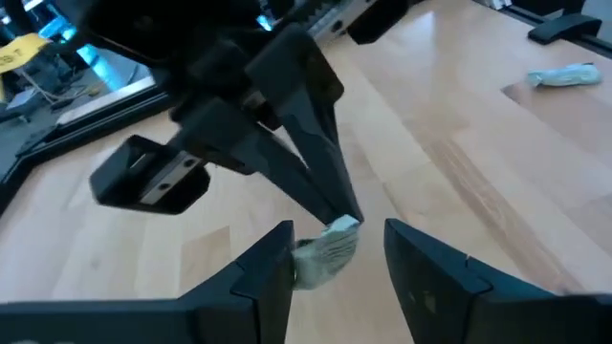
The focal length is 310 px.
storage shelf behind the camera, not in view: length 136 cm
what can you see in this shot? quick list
Two black robot grippers, two small pale green-white packets, a wooden tabletop with a dark edge, and something yellow in the background.
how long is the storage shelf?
136 cm
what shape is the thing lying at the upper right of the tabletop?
small and elongated
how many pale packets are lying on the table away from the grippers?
just one
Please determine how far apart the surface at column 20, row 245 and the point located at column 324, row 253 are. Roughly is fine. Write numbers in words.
seventeen inches
